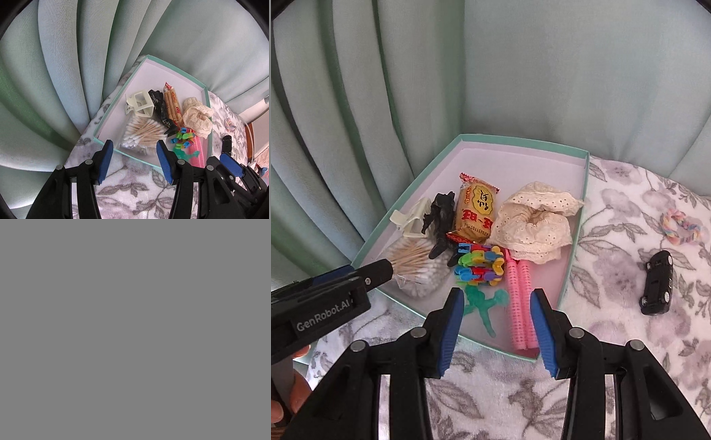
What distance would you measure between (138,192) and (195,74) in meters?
0.379

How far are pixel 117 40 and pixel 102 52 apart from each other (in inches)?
1.77

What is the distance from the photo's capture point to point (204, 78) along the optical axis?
11.53 inches

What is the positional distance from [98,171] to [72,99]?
0.356 ft

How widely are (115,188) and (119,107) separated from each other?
0.159 metres

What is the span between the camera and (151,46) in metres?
0.295

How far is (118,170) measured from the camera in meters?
0.156

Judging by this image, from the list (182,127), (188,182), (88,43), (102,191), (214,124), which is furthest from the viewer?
(214,124)

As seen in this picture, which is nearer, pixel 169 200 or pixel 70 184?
pixel 70 184

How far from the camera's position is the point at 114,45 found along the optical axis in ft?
0.480

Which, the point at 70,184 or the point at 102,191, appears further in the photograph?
the point at 102,191

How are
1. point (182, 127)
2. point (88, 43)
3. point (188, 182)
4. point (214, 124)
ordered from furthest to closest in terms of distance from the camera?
point (214, 124) → point (182, 127) → point (88, 43) → point (188, 182)

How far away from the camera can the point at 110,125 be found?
7.65 inches

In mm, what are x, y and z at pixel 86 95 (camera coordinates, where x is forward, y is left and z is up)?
(163, 79, 31)

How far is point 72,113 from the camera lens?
0.512 feet

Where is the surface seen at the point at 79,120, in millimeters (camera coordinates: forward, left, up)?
(180, 104, -14)

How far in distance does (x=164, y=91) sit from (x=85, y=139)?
0.646 ft

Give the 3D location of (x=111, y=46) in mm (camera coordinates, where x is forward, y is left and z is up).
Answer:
(148, 38, 116)

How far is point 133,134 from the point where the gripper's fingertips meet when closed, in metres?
0.027

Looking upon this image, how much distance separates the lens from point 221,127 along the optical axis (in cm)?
27.1

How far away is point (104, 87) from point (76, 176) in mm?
195

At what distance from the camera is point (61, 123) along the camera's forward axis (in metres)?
0.165

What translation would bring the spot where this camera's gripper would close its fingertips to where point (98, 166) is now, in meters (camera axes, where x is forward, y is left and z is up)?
(-0.060, 0.027, -0.007)

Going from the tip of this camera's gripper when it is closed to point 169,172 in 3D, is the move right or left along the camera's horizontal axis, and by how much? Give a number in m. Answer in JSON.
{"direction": "right", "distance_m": 0.030}

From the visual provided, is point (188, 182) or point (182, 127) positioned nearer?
point (188, 182)

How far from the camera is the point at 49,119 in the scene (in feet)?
0.456

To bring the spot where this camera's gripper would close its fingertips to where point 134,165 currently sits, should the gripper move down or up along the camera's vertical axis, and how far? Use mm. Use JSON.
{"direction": "down", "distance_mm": 56}
